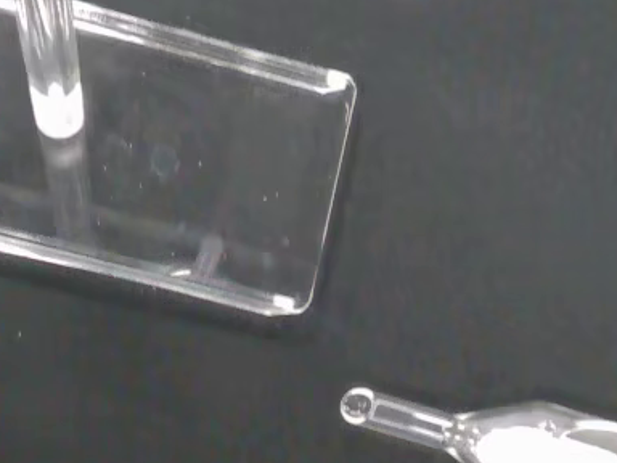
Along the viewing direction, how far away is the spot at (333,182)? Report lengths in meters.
The depth is 0.357 m.
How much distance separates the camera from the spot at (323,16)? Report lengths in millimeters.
About 383 mm from the camera.
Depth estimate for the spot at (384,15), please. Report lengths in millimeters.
The camera is 388 mm from the spot at (384,15).
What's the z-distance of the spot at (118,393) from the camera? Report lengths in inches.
About 12.4 in from the camera.
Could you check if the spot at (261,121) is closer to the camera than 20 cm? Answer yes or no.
no
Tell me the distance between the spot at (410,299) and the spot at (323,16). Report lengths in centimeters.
I'd say 11.9 cm.
